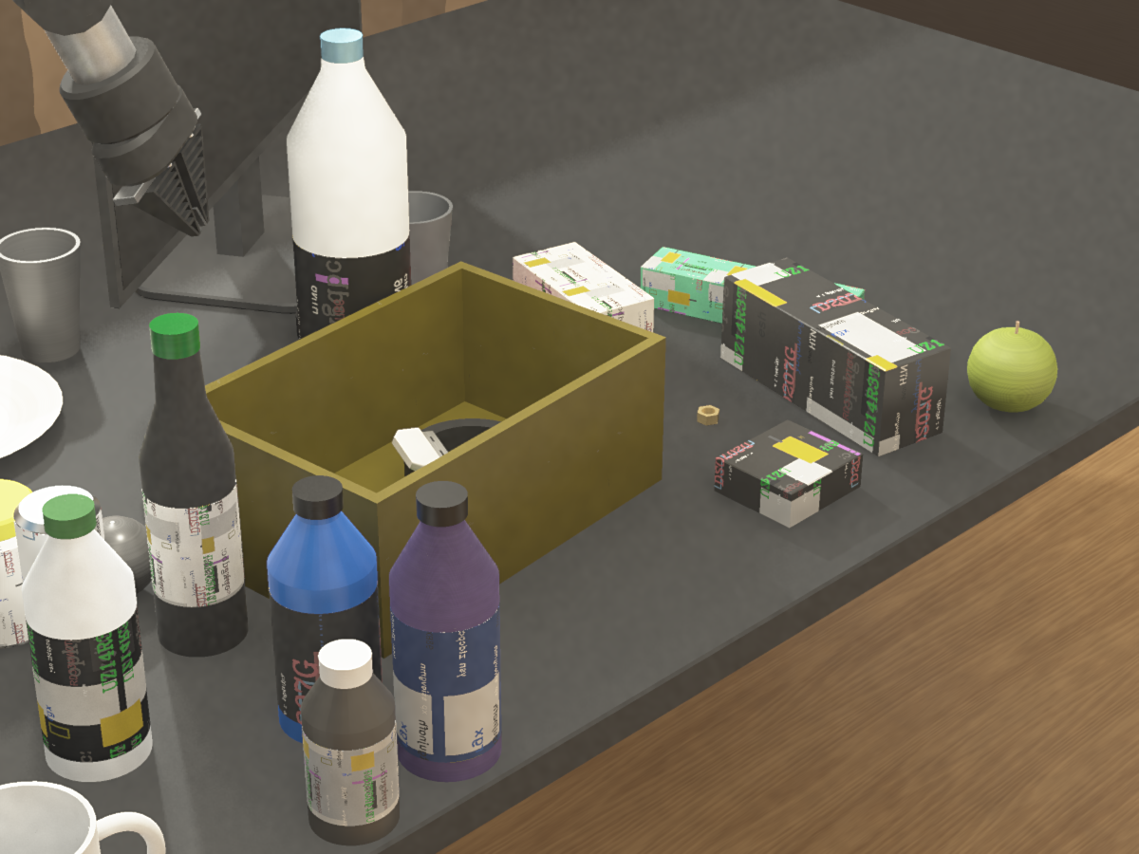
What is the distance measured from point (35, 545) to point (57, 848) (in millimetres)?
209

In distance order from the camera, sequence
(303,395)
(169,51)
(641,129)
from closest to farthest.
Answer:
(303,395)
(169,51)
(641,129)

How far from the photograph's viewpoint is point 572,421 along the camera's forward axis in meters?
1.52

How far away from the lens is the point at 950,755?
2.49 m

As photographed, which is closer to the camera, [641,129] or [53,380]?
[53,380]

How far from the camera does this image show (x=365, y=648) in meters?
1.25

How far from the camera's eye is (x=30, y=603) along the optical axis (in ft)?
4.18

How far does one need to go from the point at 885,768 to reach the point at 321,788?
1.32m

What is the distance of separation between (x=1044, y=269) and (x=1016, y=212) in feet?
0.41

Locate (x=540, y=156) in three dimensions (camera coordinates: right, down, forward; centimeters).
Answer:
(-2.9, -27.1, 218.8)

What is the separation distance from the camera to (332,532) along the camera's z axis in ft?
4.27

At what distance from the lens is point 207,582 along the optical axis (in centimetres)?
141.3

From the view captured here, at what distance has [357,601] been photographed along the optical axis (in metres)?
1.31

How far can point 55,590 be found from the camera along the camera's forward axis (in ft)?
4.16

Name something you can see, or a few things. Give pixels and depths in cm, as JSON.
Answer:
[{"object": "plug", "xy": [418, 447], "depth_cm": 159.8}, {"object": "bottle", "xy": [319, 593], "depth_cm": 130.0}]

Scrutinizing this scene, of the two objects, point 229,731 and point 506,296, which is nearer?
point 229,731

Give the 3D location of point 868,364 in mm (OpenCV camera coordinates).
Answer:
(225, -47, 1649)

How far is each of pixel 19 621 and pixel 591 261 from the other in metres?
0.59
